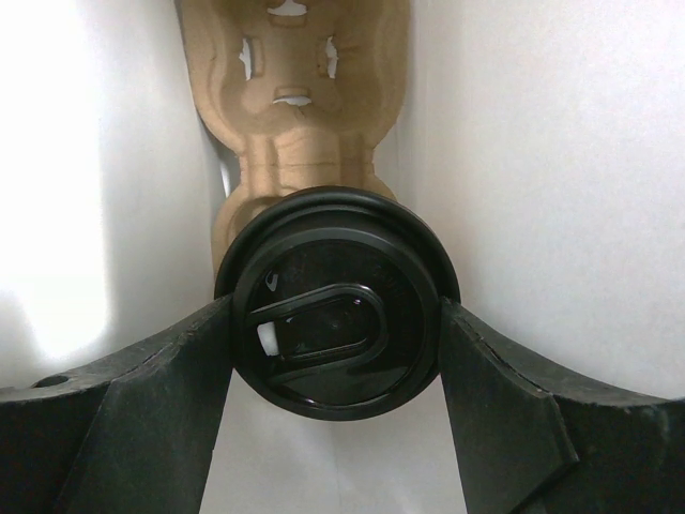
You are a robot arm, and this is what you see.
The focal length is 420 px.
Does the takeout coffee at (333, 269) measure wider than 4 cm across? yes
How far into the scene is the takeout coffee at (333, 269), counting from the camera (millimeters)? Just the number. 131
